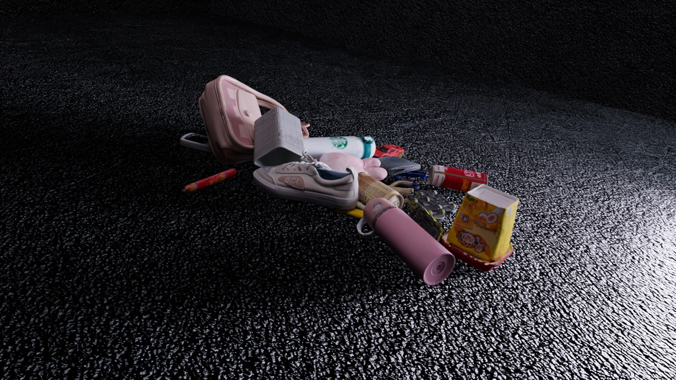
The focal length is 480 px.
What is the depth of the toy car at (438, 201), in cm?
105.6
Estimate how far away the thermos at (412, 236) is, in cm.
85.4
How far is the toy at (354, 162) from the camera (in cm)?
112.9
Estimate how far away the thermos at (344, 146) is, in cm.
120.2
